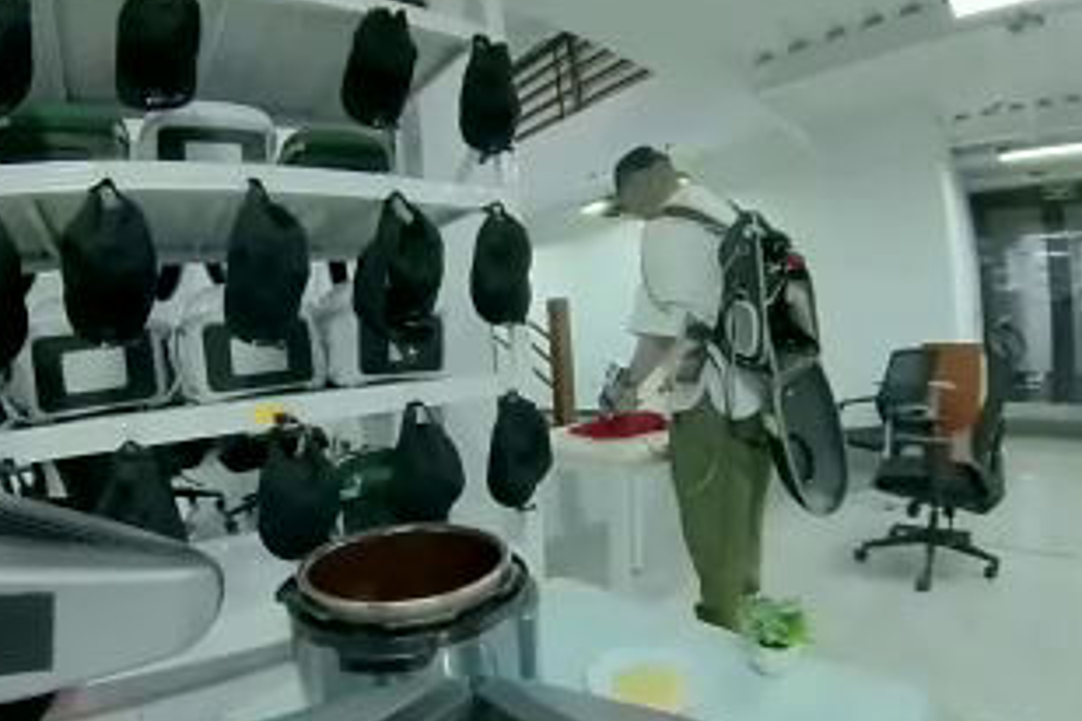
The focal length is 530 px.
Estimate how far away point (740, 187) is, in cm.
413.4
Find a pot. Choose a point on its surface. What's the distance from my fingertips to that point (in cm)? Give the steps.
Where the fingertips would meet: at (439, 663), depth ~ 10.7 cm
Pot: at (460, 607), depth ~ 44.3 cm
Ahead = object depth - fingertip depth = 44.3 - 10.7 = 33.6 cm
Right of the fingertips ~ -0.3 cm
Down from the fingertips ~ 11.4 cm
Straight-line distance = sqrt(ahead**2 + right**2 + down**2) = sqrt(33.6**2 + (-0.3)**2 + 11.4**2) = 35.5 cm
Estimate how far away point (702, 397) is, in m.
1.45
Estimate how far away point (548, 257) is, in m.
5.48
